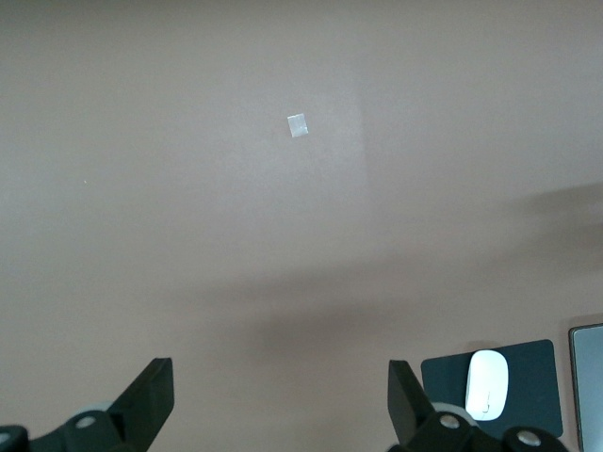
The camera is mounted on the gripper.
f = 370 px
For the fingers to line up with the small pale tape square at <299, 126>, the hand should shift 0.2 centimeters to the right.
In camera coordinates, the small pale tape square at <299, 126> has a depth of 52.5 centimeters.
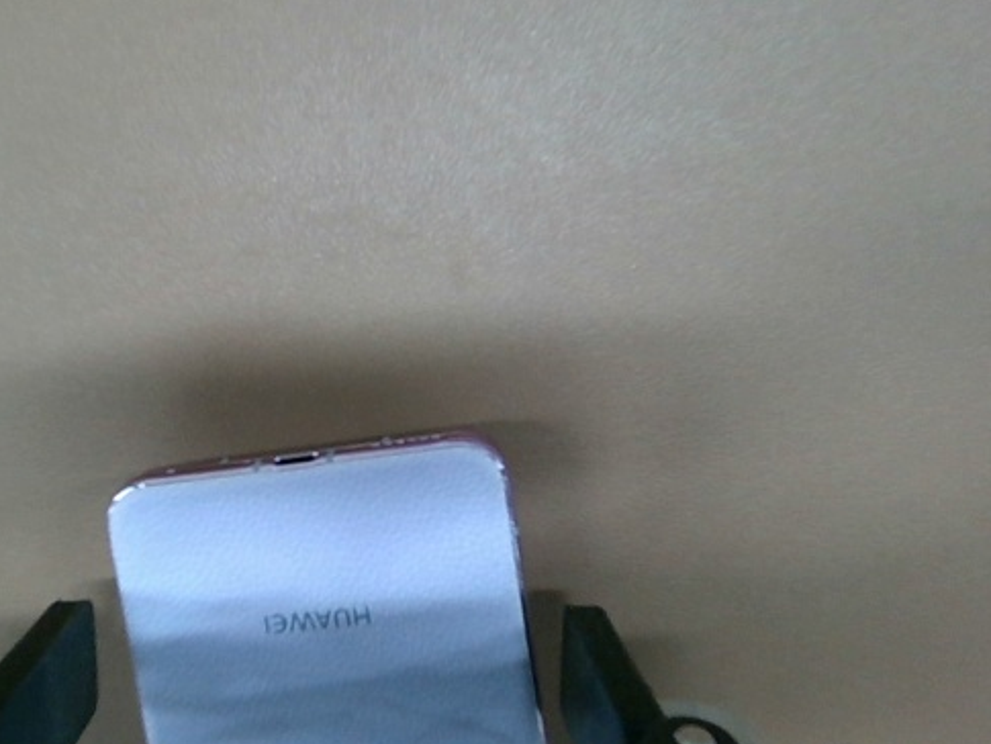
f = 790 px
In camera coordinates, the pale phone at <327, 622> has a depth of 13.7 centimeters.
